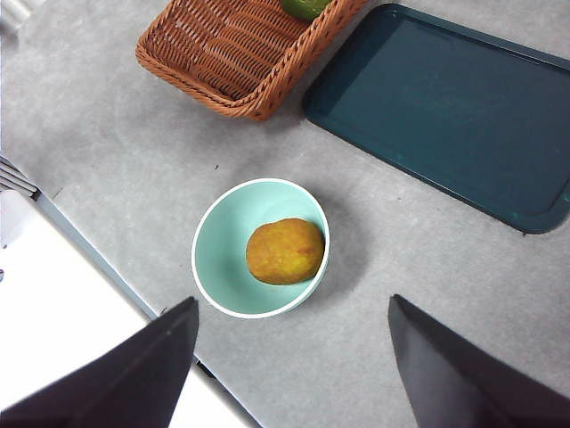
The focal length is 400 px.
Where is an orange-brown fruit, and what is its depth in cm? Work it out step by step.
Pixel: (286, 252)
Edges: (246, 251), (323, 251)
Apparent size = 323 − 246 = 77 px
Actual size ≈ 6.8 cm
Distance = focal length × actual size ÷ apparent size = 400 × 6.8 ÷ 77 = 35.3 cm
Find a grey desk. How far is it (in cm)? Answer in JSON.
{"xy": [133, 142], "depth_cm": 48.7}
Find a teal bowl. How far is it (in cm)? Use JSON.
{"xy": [212, 259], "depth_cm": 35.7}
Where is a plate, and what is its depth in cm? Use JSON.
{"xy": [445, 107], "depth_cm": 38.3}
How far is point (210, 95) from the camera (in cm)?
39.2
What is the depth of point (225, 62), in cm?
48.0
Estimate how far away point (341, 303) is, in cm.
34.7
